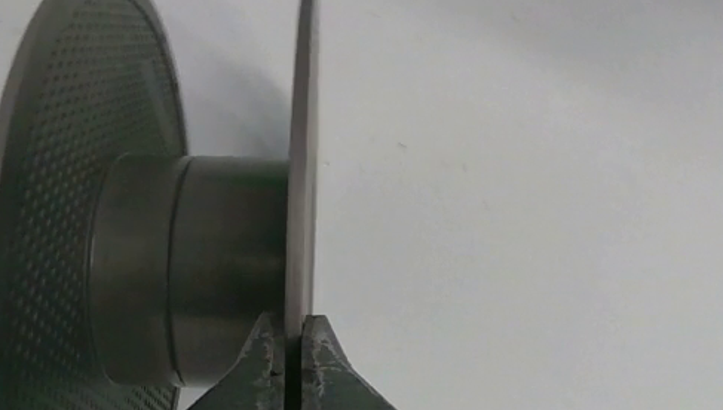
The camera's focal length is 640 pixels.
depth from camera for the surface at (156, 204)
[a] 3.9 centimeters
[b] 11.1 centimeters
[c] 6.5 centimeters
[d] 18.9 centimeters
d
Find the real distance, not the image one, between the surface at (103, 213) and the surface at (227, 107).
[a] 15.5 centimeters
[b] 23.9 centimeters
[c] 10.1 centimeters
a
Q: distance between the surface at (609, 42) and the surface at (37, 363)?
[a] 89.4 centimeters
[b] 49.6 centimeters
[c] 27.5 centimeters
c
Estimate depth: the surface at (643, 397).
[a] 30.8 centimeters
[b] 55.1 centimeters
a
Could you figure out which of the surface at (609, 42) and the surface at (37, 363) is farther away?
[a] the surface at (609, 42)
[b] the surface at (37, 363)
a
